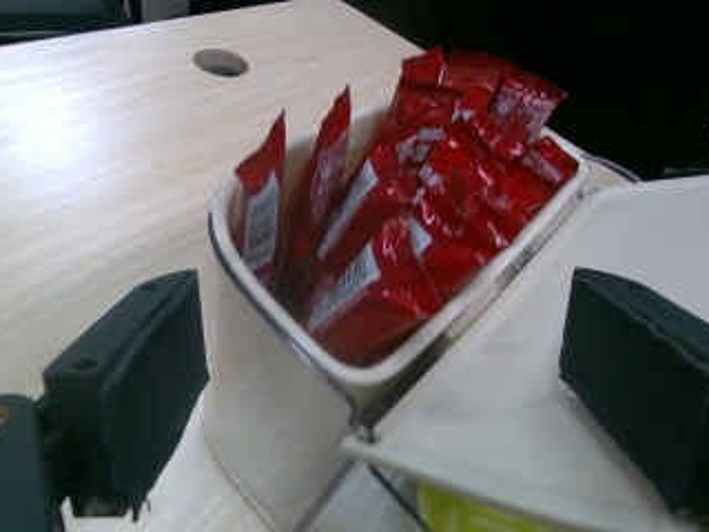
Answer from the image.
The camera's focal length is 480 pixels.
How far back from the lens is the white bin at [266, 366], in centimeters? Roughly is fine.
The depth is 13 cm.
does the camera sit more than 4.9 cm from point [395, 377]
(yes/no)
yes
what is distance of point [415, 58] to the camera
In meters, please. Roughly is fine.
Looks like 0.17 m.
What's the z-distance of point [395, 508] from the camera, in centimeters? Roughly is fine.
I'd say 16 cm.
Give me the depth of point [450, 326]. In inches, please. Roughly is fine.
Point [450, 326] sits about 5 in away.
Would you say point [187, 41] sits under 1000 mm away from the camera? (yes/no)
yes
